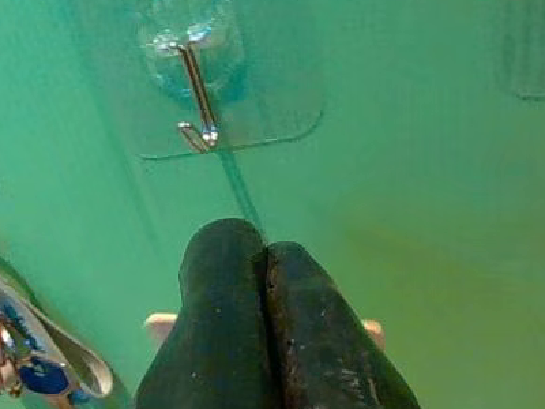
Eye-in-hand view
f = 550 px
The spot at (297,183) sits 5.6 inches from the camera.
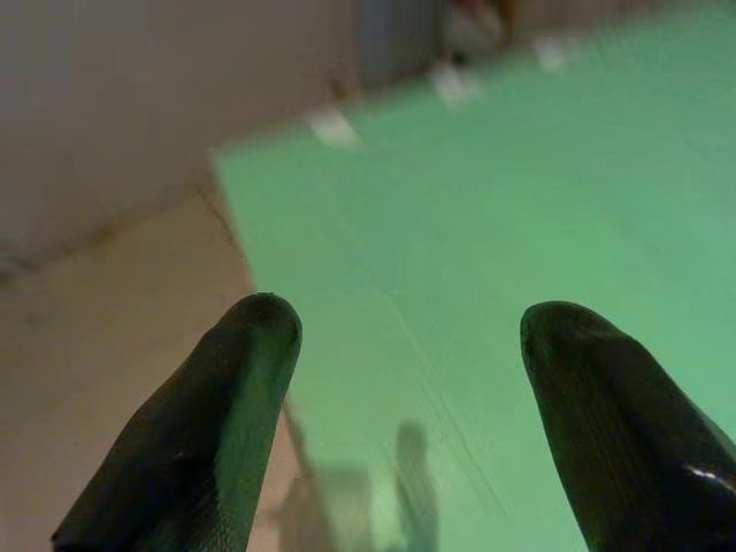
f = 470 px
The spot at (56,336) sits 34.6 inches from the camera.
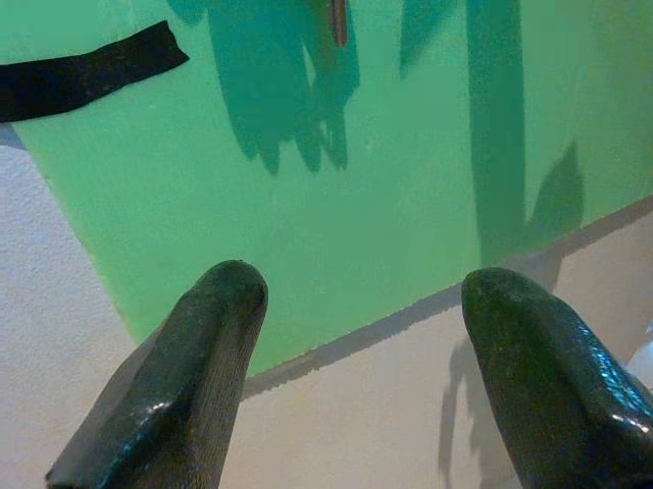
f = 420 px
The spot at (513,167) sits 10.4 inches from the camera.
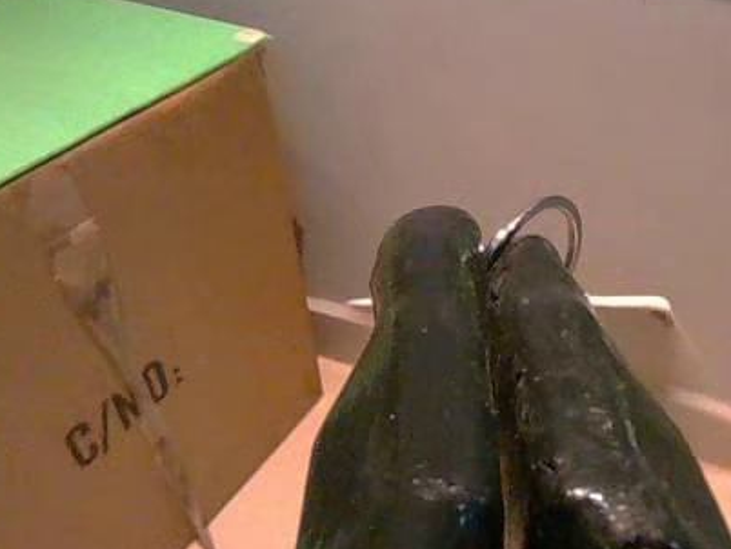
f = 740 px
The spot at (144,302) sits 25.1 inches from the camera.
